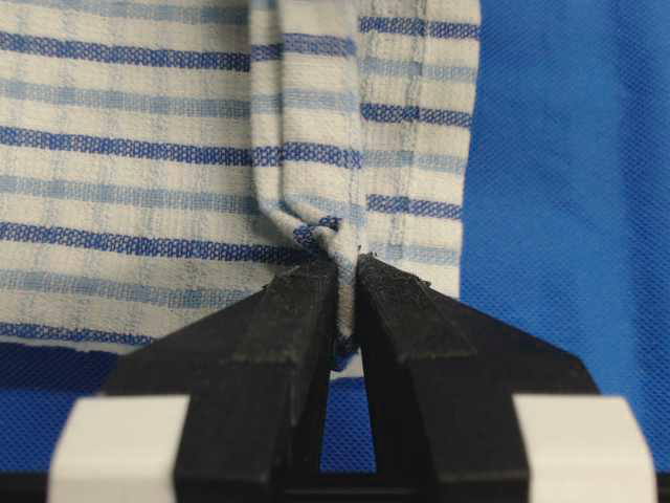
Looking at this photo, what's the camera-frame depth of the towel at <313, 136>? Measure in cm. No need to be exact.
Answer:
Looks like 16 centimetres.
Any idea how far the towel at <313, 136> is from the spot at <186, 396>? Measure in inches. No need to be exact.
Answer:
4 inches or so.
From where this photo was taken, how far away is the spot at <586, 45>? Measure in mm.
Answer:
The depth is 205 millimetres.
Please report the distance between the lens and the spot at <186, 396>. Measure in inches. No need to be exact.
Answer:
3 inches, roughly.
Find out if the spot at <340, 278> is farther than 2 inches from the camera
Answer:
Yes
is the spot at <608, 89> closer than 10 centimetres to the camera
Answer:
No
